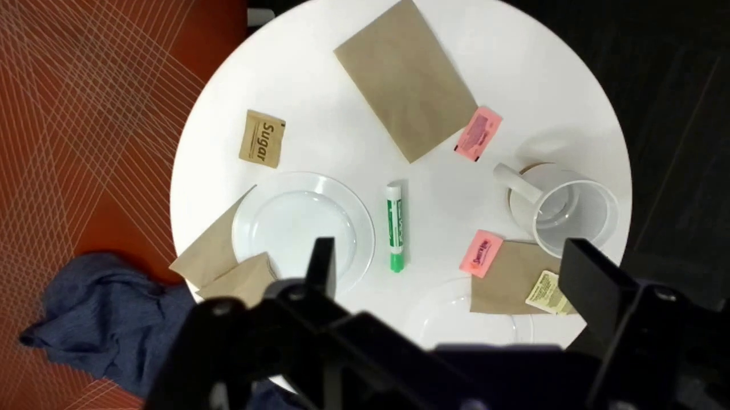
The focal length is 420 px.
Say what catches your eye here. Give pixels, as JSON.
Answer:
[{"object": "clear plate", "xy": [302, 228]}]

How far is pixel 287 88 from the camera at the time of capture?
50.1 centimetres

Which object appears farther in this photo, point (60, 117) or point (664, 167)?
point (664, 167)

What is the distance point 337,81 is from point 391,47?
75 mm

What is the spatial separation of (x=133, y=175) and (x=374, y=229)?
0.533 metres

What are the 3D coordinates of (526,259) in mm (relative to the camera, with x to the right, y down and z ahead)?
(214, 73, 569)

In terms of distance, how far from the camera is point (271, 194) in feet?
1.762

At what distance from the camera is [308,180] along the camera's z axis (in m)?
0.532

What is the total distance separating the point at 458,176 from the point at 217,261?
33.7cm

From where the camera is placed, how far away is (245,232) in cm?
55.0

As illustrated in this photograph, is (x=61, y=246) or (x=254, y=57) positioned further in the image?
(x=61, y=246)

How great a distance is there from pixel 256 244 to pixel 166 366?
0.480 metres

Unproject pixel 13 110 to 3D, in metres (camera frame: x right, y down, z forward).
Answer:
(-0.656, -0.176, 0.775)

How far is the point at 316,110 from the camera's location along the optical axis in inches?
20.03

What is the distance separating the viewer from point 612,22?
46.15 inches

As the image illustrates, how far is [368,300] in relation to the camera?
0.588m

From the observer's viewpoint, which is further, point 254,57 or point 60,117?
point 60,117

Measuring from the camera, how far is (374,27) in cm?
48.2
